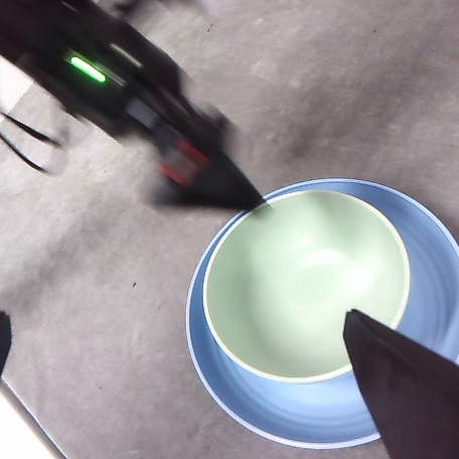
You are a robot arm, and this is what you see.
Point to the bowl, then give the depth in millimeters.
306,284, 350 mm

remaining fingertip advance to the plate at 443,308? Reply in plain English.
Estimated 148 mm.

